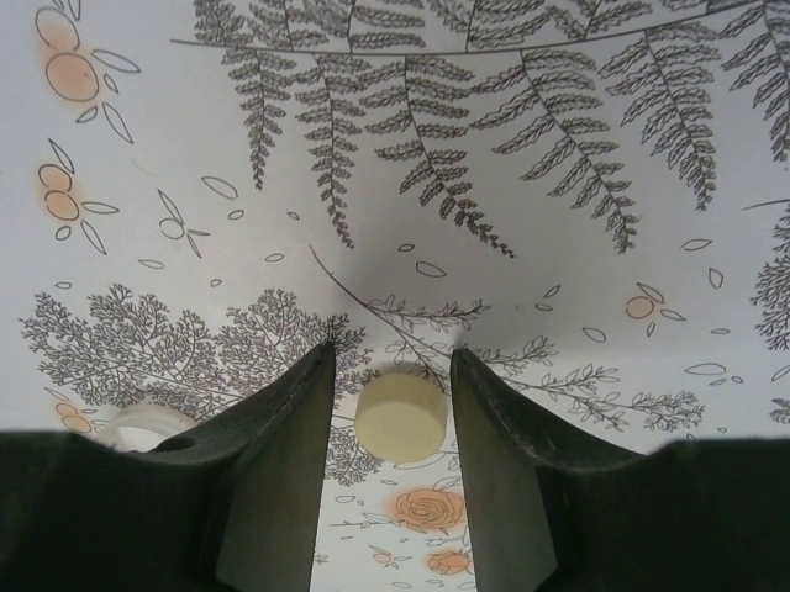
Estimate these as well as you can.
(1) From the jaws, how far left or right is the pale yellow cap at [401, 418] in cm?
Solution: Right: 0.3 cm.
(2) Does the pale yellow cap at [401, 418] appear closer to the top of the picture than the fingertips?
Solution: No.
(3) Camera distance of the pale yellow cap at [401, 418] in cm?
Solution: 15.1 cm.
